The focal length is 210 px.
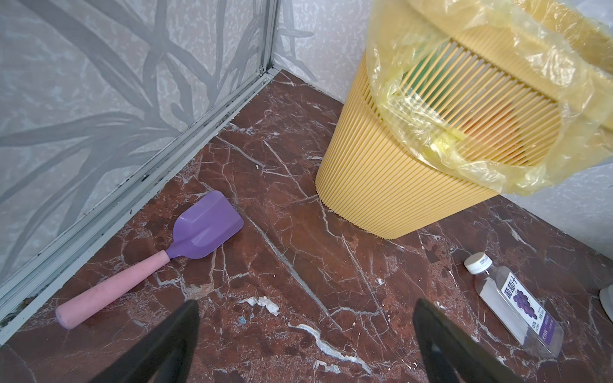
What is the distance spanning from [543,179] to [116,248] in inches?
17.59

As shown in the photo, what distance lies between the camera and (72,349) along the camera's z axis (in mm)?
225

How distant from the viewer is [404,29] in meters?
0.154

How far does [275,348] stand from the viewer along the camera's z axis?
27.3cm

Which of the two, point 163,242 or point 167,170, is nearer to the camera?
point 163,242

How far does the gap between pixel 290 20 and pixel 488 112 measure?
0.501m

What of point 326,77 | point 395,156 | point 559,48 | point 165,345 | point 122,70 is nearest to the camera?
point 165,345

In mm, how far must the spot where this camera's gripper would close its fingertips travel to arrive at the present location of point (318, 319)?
240

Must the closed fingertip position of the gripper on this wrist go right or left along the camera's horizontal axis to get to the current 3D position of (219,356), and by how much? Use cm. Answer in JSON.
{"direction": "left", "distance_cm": 10.1}

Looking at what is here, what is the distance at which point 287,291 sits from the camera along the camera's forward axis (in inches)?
12.15

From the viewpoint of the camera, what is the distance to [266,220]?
350mm

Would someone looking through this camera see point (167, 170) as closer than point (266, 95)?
Yes

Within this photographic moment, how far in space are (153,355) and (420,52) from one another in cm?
20.9

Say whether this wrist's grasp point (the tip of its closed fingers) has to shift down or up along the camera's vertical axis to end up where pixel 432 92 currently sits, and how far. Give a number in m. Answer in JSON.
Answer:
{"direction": "up", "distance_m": 0.123}

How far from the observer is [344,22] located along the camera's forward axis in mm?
466

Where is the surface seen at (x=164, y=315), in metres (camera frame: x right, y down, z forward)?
(-0.170, 0.141, 0.259)

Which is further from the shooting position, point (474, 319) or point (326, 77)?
point (326, 77)

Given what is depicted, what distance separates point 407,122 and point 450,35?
0.061m

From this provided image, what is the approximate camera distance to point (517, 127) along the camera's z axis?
157mm

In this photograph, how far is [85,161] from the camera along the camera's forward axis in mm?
294

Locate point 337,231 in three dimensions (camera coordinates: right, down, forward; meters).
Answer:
(0.056, 0.066, 0.375)

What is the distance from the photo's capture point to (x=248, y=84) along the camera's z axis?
22.06 inches

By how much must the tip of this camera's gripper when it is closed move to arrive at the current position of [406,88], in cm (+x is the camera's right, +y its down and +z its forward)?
(8.2, -12.7, 7.8)

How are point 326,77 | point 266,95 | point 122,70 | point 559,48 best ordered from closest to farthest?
point 559,48
point 122,70
point 266,95
point 326,77

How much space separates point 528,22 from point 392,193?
0.180 m

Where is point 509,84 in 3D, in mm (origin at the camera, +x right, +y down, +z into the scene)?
(137, -67, 144)

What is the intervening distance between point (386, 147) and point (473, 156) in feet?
0.248
